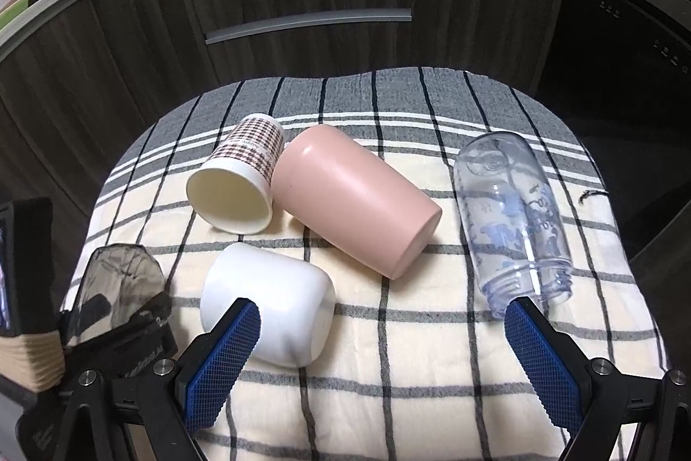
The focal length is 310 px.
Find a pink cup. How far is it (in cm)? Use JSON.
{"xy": [327, 181], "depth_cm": 19.6}
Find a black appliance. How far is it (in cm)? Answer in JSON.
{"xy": [629, 73], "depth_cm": 42.6}
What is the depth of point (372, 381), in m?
0.180
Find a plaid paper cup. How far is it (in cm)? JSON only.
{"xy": [229, 190], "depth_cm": 21.1}
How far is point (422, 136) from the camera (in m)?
0.311
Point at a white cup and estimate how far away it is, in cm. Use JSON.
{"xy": [294, 293], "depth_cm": 15.3}
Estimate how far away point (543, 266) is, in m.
0.163
